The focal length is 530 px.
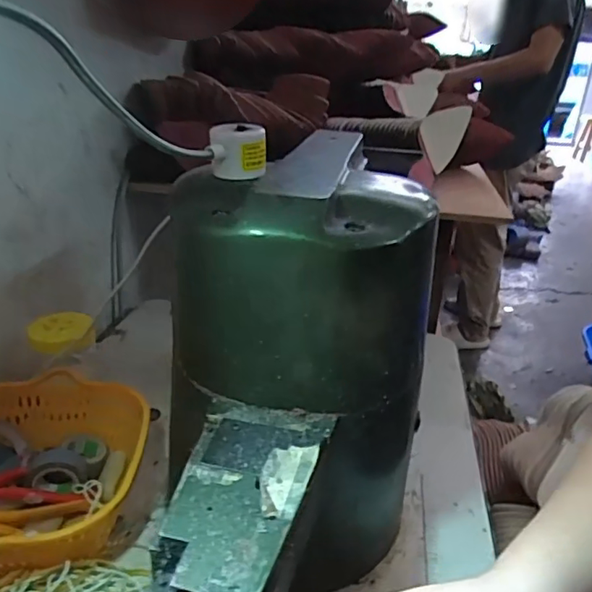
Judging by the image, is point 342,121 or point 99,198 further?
point 342,121

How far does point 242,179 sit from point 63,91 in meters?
0.40

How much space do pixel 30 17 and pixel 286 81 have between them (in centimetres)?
57.9

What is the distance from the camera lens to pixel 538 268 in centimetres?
269.4

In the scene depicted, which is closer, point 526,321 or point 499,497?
point 499,497

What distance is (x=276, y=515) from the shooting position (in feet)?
0.95

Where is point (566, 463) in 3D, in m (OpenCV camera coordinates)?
(0.443, 0.274, 0.868)

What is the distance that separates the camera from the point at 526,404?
178.9cm

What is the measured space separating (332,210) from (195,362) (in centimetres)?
14.9

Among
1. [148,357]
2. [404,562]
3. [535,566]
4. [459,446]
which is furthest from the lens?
[148,357]

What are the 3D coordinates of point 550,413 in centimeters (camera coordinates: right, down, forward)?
(48.4, 22.4, 100.8)

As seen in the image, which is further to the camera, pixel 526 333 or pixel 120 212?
pixel 526 333

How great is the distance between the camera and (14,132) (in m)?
0.57

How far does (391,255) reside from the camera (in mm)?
342

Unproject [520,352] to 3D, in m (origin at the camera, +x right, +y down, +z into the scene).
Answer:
(0.882, 0.220, 2.081)

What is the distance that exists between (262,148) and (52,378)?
351mm

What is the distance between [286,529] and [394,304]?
157mm

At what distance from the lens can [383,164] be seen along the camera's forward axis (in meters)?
0.87

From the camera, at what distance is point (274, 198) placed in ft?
1.10

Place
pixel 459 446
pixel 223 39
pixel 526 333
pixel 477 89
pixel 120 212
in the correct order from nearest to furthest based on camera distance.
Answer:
pixel 459 446 < pixel 120 212 < pixel 223 39 < pixel 477 89 < pixel 526 333

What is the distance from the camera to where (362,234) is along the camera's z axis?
33.5cm

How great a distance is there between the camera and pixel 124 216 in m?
0.84

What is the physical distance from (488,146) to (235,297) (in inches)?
30.92
